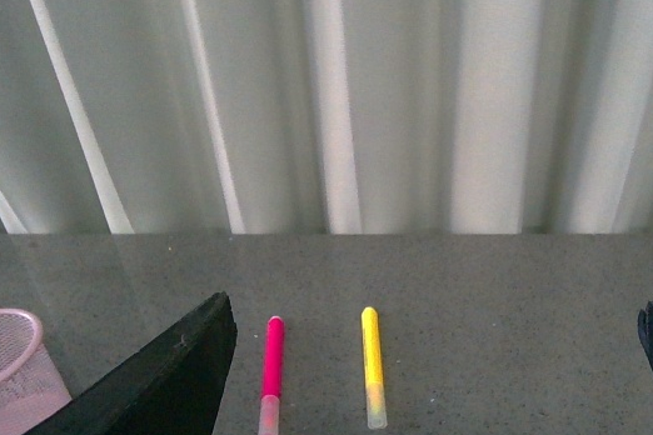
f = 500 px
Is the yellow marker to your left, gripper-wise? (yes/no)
Yes.
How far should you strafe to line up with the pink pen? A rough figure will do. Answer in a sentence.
It's 115 millimetres to the left.
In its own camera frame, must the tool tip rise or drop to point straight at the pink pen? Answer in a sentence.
Move the hand down.
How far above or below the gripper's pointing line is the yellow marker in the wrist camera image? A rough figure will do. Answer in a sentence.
Move 282 millimetres down.
